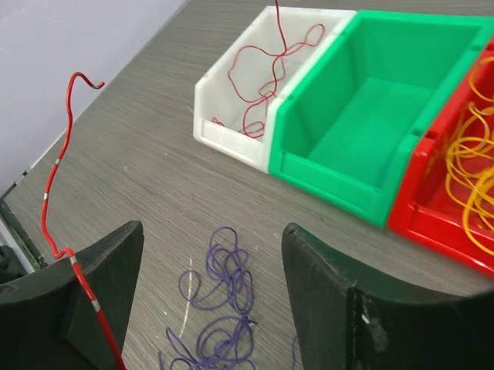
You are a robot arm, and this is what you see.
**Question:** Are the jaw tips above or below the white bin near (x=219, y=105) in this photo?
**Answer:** The jaw tips appear below the white bin near (x=219, y=105) in the photo.

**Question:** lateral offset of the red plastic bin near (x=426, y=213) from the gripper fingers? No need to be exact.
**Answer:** 15 centimeters right.

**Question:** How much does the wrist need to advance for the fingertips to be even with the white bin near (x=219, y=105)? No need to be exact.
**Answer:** Close to 26 centimeters.

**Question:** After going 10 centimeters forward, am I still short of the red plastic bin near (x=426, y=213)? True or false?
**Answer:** False.

